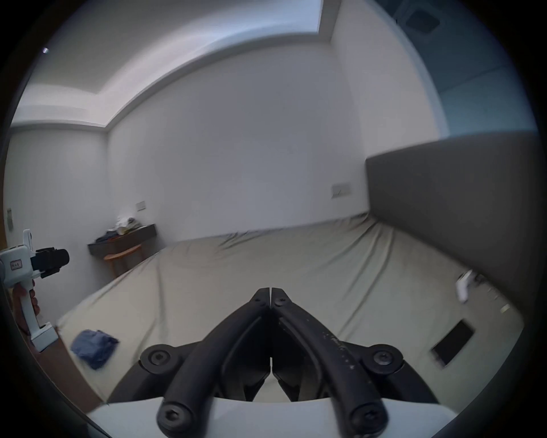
Looking at pixel [208, 302] and pixel [264, 80], the one further back is pixel [264, 80].
Of pixel [249, 161] and pixel [285, 259], the one with the larger depth is pixel [249, 161].
Pixel [264, 80] and pixel [173, 172] are 128.1 centimetres apart.
From the camera's viewpoint, the farther of pixel [403, 300] and pixel [211, 210] is pixel [211, 210].
